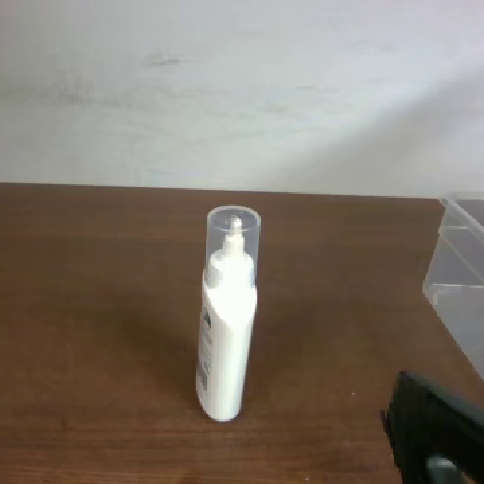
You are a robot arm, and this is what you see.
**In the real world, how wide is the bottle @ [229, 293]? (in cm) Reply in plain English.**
From the image, the width of the bottle @ [229, 293] is estimated at 2.9 centimeters.

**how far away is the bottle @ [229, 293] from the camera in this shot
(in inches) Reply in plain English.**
The bottle @ [229, 293] is at a depth of 9.6 inches.

